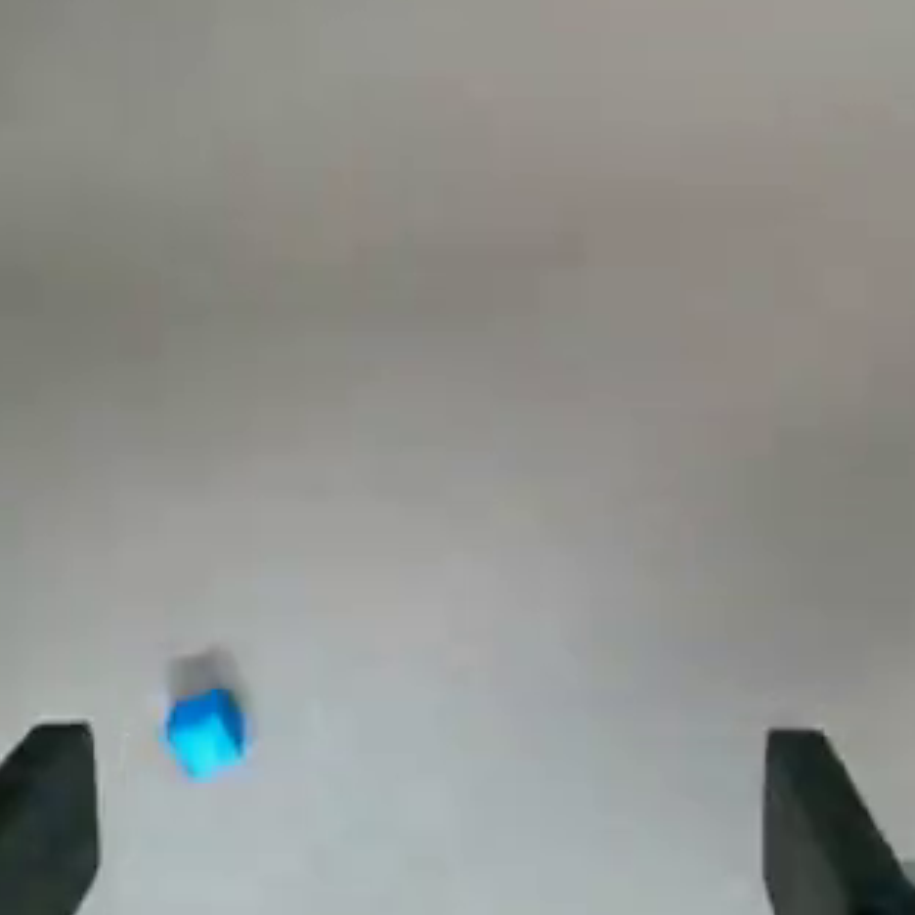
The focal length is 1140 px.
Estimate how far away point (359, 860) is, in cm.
44.4
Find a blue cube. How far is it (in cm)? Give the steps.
Pixel: (203, 731)
Opposite edges: (171, 749), (242, 714)
Apparent size = √((242 − 171)² + (749 − 714)²) = 79 px
Real size ≈ 2.6 cm
Distance from the camera = focal length × real size / apparent size = 1140 × 2.6 / 79 = 37.5 cm
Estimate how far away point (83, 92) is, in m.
0.34
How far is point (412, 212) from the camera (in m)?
0.37
